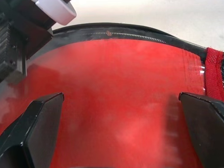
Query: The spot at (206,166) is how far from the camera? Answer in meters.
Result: 0.078 metres
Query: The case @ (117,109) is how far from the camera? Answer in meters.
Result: 0.108 metres
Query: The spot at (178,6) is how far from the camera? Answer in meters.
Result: 0.190 metres
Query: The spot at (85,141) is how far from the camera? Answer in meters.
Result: 0.098 metres
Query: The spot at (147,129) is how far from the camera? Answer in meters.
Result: 0.099 metres
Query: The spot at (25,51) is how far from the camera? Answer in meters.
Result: 0.092 metres
